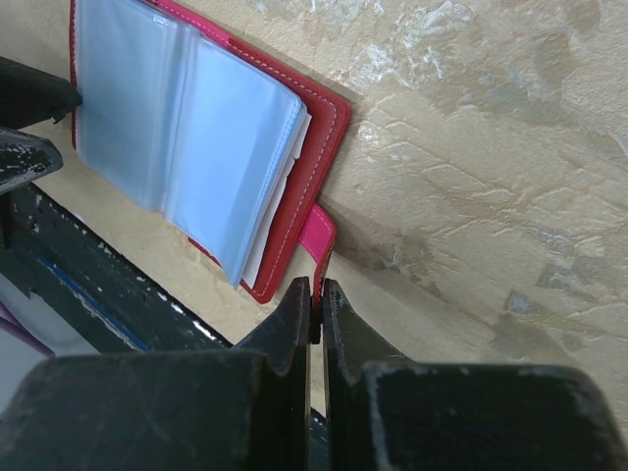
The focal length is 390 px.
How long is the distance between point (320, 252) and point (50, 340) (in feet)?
1.119

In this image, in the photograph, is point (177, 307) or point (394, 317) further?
point (177, 307)

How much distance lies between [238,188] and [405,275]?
3.04 inches

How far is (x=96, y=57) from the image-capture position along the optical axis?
18.0cm

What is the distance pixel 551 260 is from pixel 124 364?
130 mm

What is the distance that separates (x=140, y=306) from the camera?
10.34 inches

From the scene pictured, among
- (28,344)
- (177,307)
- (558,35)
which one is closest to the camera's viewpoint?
(558,35)

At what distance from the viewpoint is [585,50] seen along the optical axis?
101 millimetres

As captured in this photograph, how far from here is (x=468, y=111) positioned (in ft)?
0.396

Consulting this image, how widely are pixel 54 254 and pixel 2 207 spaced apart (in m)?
0.061

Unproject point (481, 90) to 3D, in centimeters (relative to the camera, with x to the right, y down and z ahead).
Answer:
(4.9, -4.6, 11.7)

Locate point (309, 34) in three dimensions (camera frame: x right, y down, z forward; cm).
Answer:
(-0.4, -7.4, 13.7)

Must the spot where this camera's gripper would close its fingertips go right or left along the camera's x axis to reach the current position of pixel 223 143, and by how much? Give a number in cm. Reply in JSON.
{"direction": "left", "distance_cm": 3.9}

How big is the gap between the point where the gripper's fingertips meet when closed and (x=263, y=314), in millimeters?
68

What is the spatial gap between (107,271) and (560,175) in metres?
0.275

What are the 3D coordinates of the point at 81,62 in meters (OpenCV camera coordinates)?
(-0.118, -0.088, 0.187)

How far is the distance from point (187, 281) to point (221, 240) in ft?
0.217

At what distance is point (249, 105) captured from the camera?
0.480 ft

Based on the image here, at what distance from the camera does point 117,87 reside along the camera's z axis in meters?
0.180

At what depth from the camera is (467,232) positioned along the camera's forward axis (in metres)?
0.135

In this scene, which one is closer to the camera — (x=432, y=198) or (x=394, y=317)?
(x=432, y=198)

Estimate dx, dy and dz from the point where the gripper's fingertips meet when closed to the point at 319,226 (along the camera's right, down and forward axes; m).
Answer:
(0.000, -0.024, 0.007)

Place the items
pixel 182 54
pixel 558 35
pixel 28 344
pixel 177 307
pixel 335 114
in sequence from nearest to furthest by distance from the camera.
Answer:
1. pixel 558 35
2. pixel 335 114
3. pixel 182 54
4. pixel 177 307
5. pixel 28 344

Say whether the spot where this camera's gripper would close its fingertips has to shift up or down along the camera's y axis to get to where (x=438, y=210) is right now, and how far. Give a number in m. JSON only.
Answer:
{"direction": "up", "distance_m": 0.029}

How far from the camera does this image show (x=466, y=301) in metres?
0.145

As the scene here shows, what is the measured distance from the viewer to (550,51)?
0.105 m

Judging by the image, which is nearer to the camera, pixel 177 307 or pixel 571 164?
pixel 571 164
